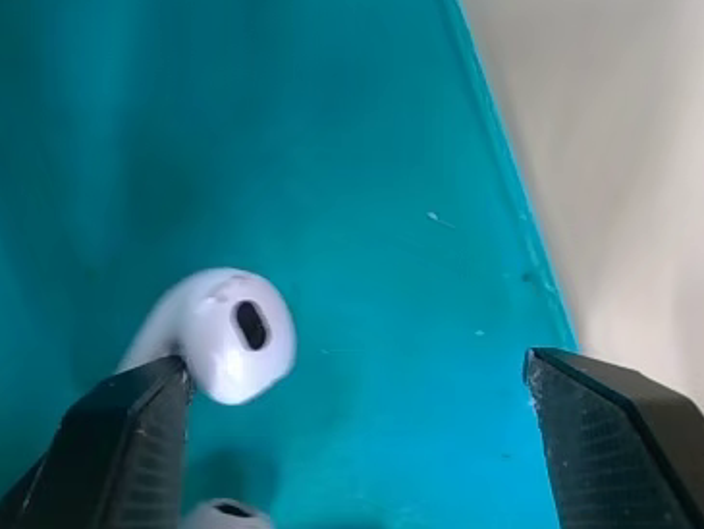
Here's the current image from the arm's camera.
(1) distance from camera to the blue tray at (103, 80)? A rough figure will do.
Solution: 14cm, roughly.
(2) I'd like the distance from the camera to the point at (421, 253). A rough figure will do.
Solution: 14cm from the camera.
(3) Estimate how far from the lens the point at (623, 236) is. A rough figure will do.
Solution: 14cm or so.
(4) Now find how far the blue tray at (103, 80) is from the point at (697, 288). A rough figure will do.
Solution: roughly 11cm
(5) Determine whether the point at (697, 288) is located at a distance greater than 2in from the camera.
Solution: Yes.
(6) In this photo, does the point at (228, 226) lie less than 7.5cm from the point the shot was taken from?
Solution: No.
